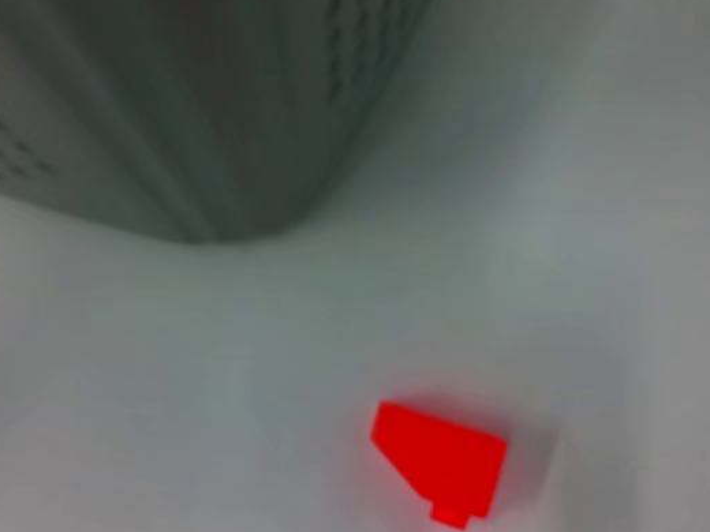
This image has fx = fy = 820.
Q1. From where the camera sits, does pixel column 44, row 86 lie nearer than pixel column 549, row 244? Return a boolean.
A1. True

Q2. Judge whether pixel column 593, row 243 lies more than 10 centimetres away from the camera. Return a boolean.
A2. True

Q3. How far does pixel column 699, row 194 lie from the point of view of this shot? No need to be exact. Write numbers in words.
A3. Twenty-two centimetres

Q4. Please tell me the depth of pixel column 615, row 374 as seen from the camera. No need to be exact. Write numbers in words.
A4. Twenty-one centimetres

